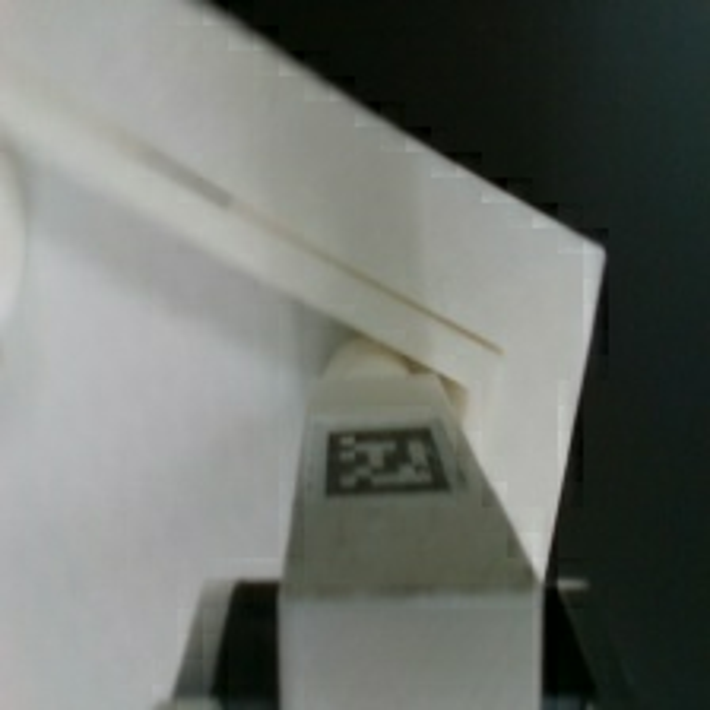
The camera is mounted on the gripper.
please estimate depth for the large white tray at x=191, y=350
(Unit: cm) Close to 14.0 centimeters.
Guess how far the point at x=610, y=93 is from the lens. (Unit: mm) About 144 millimeters from the camera.
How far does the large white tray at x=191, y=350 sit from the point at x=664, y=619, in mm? About 152 millimeters apart.
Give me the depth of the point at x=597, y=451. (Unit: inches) I'd estimate 6.0 inches.
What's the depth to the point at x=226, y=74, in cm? Roughly 11.0 centimeters.
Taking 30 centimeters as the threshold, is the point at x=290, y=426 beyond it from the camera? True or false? False.
